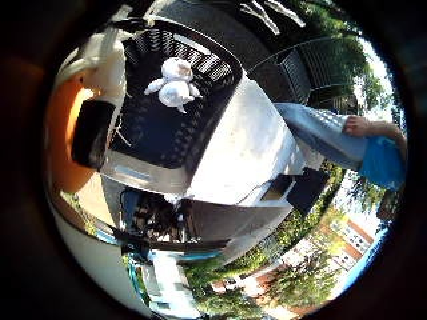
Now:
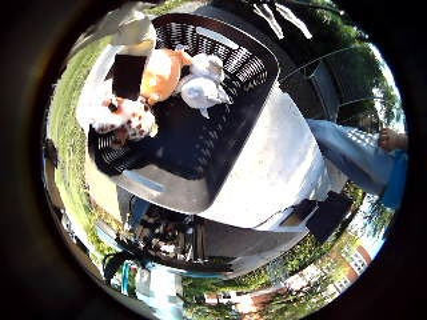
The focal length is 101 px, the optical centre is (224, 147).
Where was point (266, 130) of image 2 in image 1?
[235, 114]
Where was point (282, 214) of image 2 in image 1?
[260, 188]
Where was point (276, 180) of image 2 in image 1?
[249, 157]
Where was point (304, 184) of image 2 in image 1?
[277, 160]
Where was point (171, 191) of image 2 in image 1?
[156, 179]
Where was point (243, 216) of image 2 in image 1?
[224, 195]
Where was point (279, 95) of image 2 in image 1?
[246, 83]
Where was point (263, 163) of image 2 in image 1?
[235, 143]
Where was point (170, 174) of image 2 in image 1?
[154, 165]
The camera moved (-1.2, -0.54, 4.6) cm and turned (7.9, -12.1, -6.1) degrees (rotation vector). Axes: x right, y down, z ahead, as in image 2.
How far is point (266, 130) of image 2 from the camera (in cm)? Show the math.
Match in image 1: (235, 114)
Lens distortion: small
With the camera's turn undone = (235, 114) rotated by (-7.9, 12.1, 6.1) degrees = (259, 130)
Disparity in x = 259 - 266 = -7 px, too small to triangulate
Depth by eye ~ 32.1 cm
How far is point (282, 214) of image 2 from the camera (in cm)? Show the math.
Match in image 1: (260, 188)
Lens distortion: too large to triangulate
Depth by eye ~ 48.3 cm
